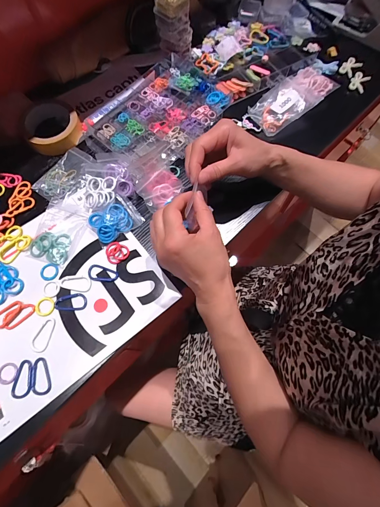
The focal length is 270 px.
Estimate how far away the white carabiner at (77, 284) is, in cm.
38.9
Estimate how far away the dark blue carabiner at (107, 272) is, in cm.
39.4
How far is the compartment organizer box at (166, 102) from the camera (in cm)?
46.2
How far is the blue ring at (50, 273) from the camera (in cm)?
39.3
